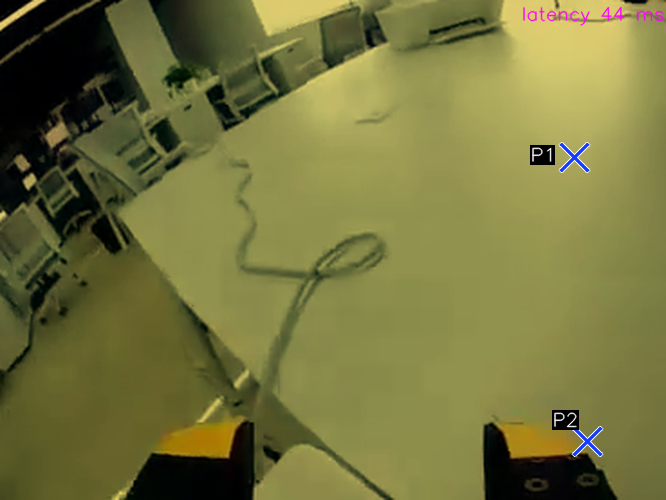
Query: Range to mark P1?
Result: It's 368mm away.
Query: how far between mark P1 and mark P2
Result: Somewhere around 330mm.
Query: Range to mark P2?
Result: Roughly 164mm.
